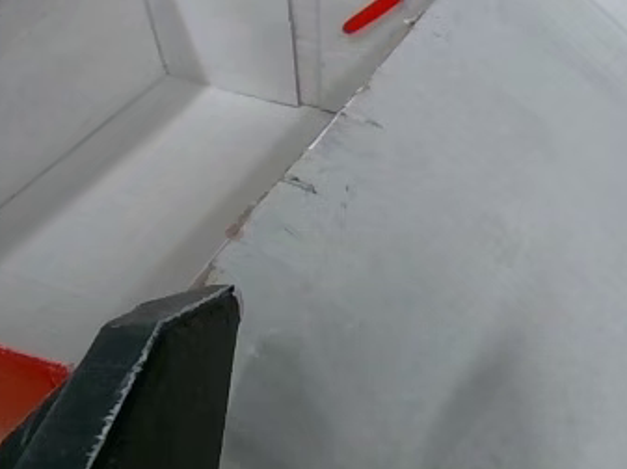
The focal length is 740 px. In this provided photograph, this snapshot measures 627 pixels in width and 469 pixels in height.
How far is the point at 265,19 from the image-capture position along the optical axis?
0.291 meters

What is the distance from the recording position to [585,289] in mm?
164

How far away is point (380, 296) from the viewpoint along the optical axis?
0.137 meters

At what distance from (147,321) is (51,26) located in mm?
221

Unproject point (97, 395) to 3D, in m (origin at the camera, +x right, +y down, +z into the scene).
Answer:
(-0.019, 0.014, 0.066)

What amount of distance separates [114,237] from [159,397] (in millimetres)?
192

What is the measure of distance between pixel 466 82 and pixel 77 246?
14.0cm

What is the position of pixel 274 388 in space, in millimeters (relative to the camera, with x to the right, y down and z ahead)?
(-6, 25, 119)

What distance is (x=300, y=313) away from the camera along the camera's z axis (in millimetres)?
126

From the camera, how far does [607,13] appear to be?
23.3 centimetres

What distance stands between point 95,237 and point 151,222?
0.019m

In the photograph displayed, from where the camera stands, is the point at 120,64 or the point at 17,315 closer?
the point at 17,315

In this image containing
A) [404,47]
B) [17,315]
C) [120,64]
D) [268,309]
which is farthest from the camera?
[120,64]

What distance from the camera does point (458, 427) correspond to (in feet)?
0.433

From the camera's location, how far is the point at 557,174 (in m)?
0.181

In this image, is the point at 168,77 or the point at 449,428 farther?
the point at 168,77

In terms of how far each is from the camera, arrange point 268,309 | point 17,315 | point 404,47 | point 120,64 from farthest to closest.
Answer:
point 120,64
point 17,315
point 404,47
point 268,309

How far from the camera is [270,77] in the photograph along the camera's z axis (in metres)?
0.305

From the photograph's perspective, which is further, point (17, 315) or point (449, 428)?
point (17, 315)

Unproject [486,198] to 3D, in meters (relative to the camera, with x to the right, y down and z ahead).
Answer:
(0.039, -0.008, 0.163)

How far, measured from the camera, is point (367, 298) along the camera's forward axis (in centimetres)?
13.5

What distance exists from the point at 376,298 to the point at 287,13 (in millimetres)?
179

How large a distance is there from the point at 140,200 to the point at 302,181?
145 millimetres
